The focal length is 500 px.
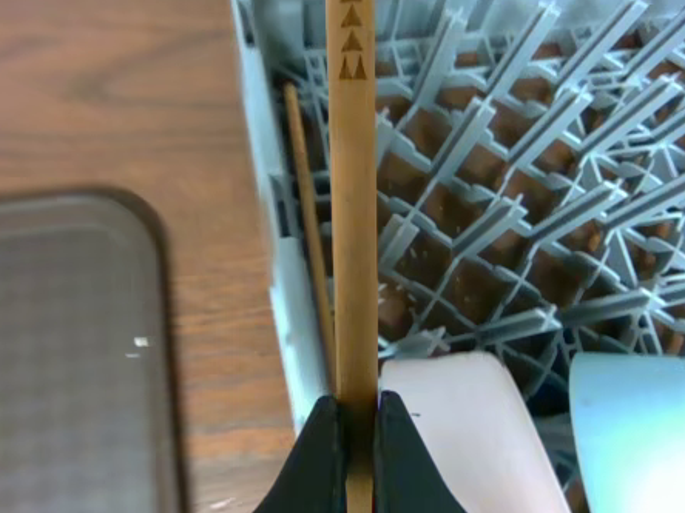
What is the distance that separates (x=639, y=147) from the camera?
1.067 ft

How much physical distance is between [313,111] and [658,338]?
9.96 inches

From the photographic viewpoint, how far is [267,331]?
0.297 metres

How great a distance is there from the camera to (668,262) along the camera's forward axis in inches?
11.80

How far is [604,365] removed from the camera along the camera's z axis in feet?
0.724

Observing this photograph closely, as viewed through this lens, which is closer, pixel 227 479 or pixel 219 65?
pixel 227 479

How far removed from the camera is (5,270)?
0.946 ft

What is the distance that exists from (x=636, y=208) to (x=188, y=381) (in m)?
0.278

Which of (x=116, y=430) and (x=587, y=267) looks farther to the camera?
(x=587, y=267)

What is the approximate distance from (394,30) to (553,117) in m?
0.118

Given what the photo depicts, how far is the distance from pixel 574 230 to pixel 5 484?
1.156 feet

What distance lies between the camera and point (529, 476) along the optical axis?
0.558 ft

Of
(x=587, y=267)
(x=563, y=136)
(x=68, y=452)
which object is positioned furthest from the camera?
(x=563, y=136)

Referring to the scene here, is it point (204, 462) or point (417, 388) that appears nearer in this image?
point (417, 388)

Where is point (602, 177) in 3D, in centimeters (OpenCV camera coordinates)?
(17.3, -5.2, 32.9)

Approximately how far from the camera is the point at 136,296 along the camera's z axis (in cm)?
29.2

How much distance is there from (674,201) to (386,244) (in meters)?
0.159

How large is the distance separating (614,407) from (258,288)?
0.196 metres

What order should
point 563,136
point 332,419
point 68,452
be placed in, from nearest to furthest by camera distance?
point 332,419 → point 68,452 → point 563,136

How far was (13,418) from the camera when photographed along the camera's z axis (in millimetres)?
269

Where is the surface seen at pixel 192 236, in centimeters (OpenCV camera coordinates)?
(-9.2, -1.2, 30.8)

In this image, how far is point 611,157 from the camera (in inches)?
12.83

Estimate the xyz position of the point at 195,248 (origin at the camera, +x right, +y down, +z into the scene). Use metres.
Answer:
(-0.090, -0.005, 0.306)
